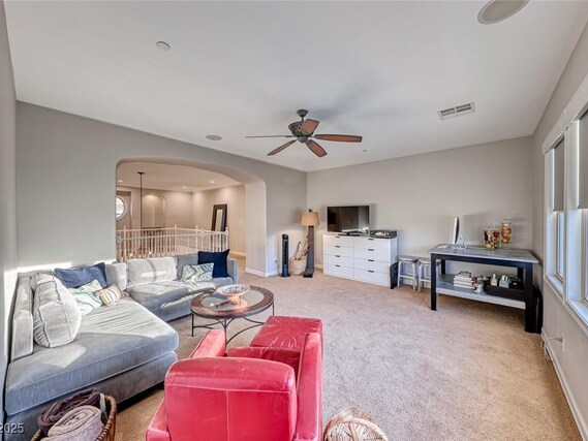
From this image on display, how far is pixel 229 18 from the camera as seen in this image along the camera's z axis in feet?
5.24

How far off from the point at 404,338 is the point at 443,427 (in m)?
1.21

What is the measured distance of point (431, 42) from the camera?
1.80m

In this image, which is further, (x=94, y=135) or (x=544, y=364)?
(x=94, y=135)

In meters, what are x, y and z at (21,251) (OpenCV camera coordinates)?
(-3.05, 0.35, 2.85)

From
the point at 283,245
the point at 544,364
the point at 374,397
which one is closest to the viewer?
the point at 374,397

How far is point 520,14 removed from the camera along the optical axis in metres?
1.54

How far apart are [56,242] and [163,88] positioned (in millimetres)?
2286

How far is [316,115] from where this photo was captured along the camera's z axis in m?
3.03

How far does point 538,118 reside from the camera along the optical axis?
10.2 feet

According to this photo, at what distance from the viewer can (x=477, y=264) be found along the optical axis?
4.20 meters

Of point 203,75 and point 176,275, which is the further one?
point 176,275

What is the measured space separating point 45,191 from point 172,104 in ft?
5.95

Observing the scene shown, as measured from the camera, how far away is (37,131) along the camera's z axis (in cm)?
291

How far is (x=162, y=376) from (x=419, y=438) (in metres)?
1.89

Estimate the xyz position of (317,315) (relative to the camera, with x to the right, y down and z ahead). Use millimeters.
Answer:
(332, 1320, 3481)

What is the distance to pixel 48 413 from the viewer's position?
146 cm

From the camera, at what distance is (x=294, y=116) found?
309 cm

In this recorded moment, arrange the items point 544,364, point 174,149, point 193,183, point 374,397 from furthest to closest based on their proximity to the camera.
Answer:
1. point 193,183
2. point 174,149
3. point 544,364
4. point 374,397

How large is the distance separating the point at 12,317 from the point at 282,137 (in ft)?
11.3

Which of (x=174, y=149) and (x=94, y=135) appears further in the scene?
(x=174, y=149)

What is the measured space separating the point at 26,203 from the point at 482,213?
6346 millimetres

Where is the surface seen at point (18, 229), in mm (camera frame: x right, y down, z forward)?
(-3042, 103, 2805)
